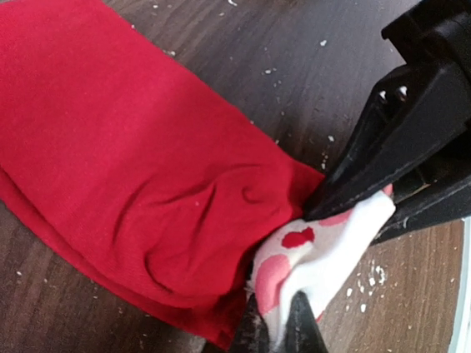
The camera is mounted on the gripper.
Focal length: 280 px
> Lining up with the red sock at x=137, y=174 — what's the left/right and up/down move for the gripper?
4.9 cm to the left and 4.5 cm up.
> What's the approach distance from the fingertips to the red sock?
Approx. 1.6 cm.
